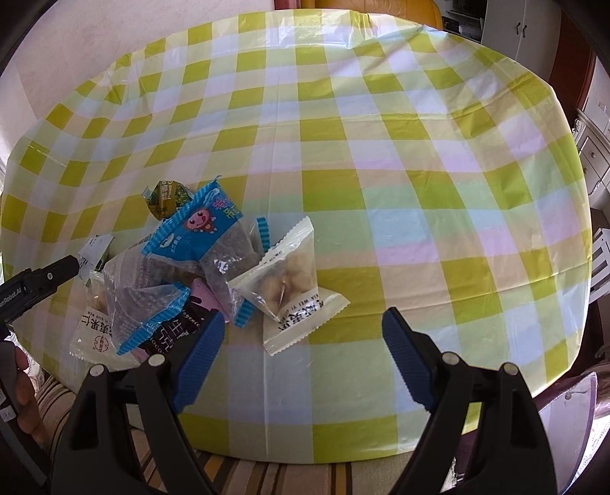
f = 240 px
Prompt: Estimate how far from the lens the surface at (284, 258) is. I need it in metres.
Response: Close to 0.141 m.

Prompt: which of the surface at (194, 295) and the surface at (467, 169) does the camera see from farther away
Response: The more distant is the surface at (467, 169).

Prompt: Compute the depth of the surface at (231, 336) in camera coordinates. I need it in metres.
Response: Approximately 0.153 m.

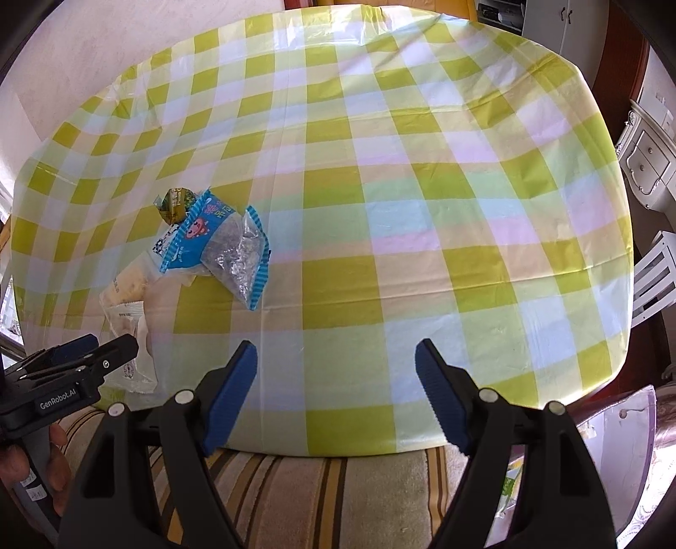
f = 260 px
Prompt: Estimate how far from the lens the surface at (432, 464) is. I need it in metres.
Response: Close to 0.131 m.

Prompt: which of the surface at (382, 447) and the surface at (429, 139) does the camera see from farther away
Response: The more distant is the surface at (429, 139).

Prompt: Compute the depth of the surface at (506, 240) in camera coordinates. I need it in metres.
Response: Approximately 0.198 m.

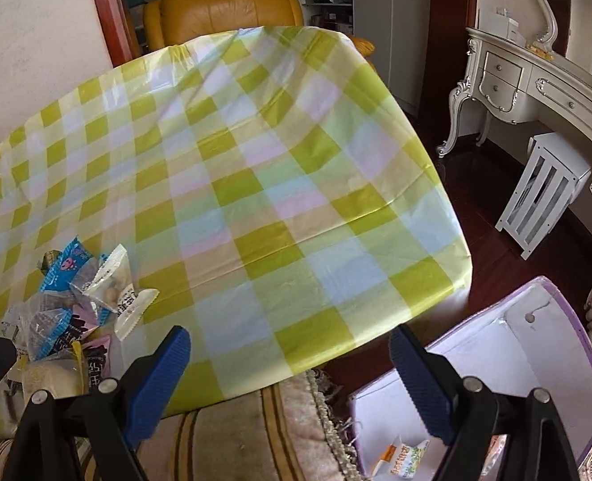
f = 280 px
Prompt: Estimate how far from the lens the surface at (122, 289) is. I need it in metres.
Response: Close to 0.217 m.

Prompt: which of the surface at (322, 255) and the surface at (360, 453) does the camera see from farther away
Response: The more distant is the surface at (322, 255).

Prompt: Compute the depth of the surface at (215, 328) in camera coordinates. I need it in metres.
Response: Approximately 0.219 m.

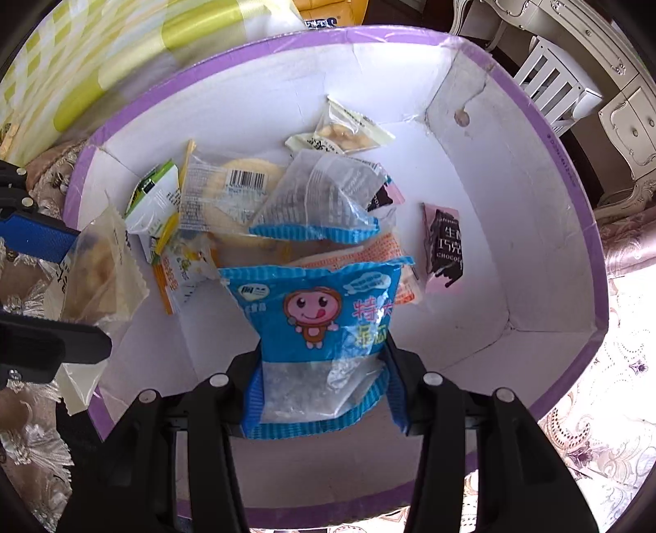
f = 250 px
Prompt: Estimate how far from the lens the surface at (283, 292) is. I need it in metres.
Response: Close to 0.090 m.

Prompt: which of the surface at (309, 194) and the surface at (431, 448) does the camera see from farther away
Response: The more distant is the surface at (309, 194).

Prompt: Compute the depth of the surface at (235, 190) in camera coordinates. I need it in metres.
Response: Approximately 0.158 m.

